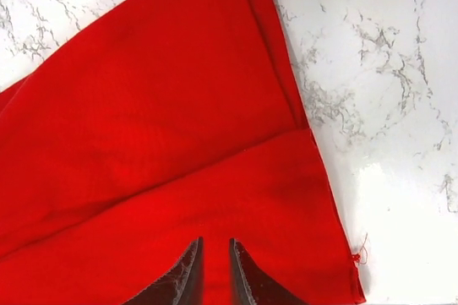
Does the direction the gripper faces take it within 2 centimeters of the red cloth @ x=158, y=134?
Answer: No.
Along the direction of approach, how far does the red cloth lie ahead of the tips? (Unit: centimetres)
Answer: 9.9
